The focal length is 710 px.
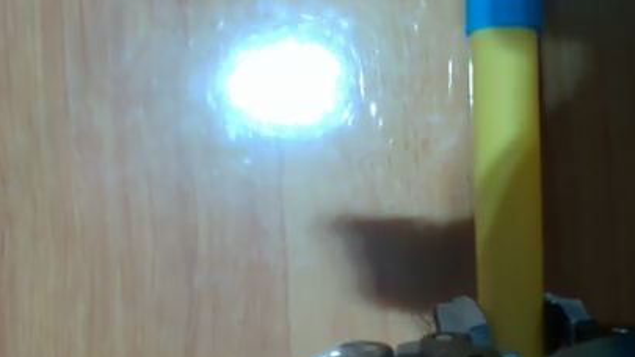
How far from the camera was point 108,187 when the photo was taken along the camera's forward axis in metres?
0.26

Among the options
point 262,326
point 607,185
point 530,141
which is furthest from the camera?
point 262,326

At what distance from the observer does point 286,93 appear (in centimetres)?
24.4

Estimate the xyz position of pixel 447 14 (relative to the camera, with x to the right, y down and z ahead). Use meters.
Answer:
(0.044, -0.055, 0.234)

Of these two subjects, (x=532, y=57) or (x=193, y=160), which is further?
(x=193, y=160)

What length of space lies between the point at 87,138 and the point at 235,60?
59mm

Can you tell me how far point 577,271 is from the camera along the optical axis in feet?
0.80

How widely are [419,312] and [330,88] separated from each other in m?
0.09

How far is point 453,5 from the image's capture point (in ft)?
0.77

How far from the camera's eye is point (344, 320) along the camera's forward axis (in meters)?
0.26

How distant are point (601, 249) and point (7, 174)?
20.9cm

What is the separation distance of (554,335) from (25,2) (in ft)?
0.66

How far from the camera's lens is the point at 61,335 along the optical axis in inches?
10.55

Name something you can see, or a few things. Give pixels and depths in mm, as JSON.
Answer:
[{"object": "shaft", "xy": [507, 188], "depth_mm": 178}]

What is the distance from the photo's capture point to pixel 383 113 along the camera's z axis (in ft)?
0.79

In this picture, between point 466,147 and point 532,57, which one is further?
point 466,147

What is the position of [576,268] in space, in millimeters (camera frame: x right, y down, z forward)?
(91, 32, 244)

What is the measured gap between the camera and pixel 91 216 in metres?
0.26
